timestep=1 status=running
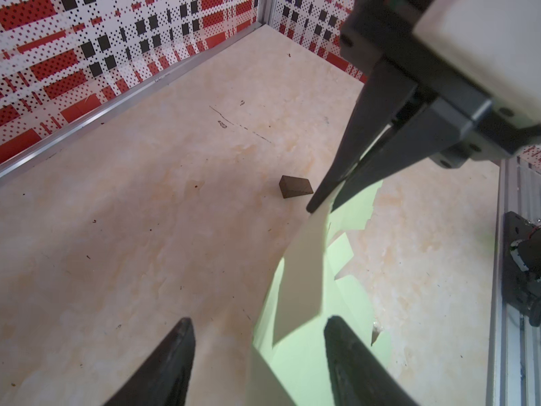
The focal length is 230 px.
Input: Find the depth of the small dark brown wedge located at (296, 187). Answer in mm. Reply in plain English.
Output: Roughly 397 mm.
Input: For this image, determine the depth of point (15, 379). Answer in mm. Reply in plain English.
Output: Point (15, 379) sits about 228 mm away.
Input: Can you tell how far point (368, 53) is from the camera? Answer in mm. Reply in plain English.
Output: The camera is 113 mm from point (368, 53).
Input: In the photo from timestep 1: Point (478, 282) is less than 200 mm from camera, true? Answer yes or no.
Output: No
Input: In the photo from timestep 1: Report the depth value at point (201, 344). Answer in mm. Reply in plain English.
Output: Its depth is about 279 mm.
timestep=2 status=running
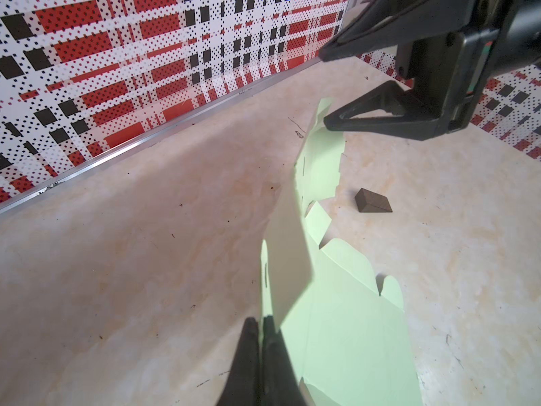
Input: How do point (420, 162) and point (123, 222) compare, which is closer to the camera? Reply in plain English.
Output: Looks like point (123, 222).
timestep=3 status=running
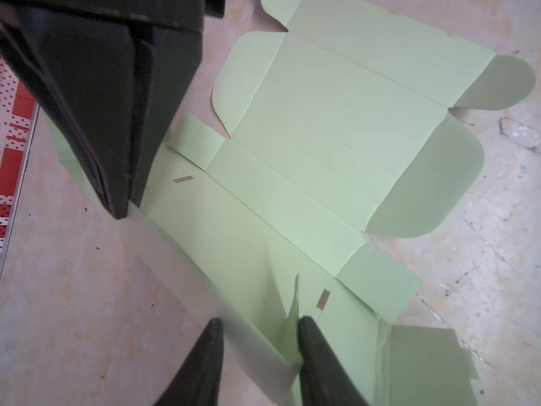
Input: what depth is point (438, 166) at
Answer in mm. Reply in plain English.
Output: About 170 mm from the camera.
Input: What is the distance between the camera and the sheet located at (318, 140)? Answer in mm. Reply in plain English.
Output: It's roughly 193 mm from the lens.
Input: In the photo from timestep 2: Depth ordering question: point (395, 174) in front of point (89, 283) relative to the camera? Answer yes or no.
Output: No
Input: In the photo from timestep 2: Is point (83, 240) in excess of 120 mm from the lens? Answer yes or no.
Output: Yes
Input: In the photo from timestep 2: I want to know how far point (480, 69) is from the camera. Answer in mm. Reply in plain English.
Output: Roughly 150 mm.
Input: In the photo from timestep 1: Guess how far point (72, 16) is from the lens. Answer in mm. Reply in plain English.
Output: Approximately 326 mm.
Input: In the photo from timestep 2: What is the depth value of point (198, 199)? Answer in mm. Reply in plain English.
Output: It's 354 mm away.
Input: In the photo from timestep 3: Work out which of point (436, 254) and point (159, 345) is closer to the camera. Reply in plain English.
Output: Point (436, 254) is closer to the camera.
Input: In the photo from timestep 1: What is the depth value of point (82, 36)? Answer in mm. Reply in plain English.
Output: About 352 mm.
